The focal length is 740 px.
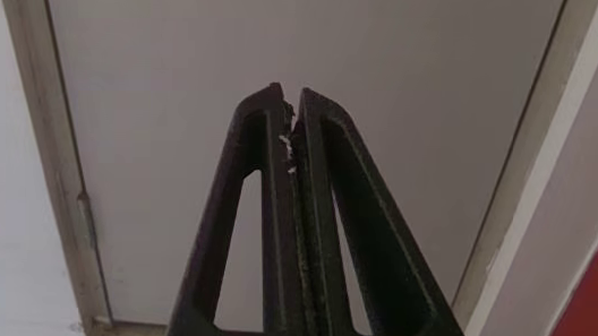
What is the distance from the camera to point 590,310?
964 millimetres

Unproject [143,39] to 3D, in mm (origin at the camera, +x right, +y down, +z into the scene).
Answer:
(-170, -139, 799)

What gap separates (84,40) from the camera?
0.802 meters

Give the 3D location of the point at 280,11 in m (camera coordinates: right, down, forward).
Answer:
(-0.021, -0.160, 0.771)

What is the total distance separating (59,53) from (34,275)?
0.379 metres

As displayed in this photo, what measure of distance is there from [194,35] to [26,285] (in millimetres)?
500

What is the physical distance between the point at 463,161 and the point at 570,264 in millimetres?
205

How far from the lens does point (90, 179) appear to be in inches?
37.52

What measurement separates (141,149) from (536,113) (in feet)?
1.501

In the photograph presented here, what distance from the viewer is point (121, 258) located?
3.497ft

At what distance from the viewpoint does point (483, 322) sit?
3.562 feet

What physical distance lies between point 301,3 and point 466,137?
257mm

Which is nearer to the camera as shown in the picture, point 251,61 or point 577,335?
point 251,61

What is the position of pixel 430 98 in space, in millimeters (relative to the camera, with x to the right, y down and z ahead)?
(141, -76, 845)

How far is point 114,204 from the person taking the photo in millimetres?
983

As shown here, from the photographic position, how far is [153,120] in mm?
878

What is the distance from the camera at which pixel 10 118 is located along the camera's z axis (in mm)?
841

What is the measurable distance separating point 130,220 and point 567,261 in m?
0.561

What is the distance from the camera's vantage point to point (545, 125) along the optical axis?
86.7 cm
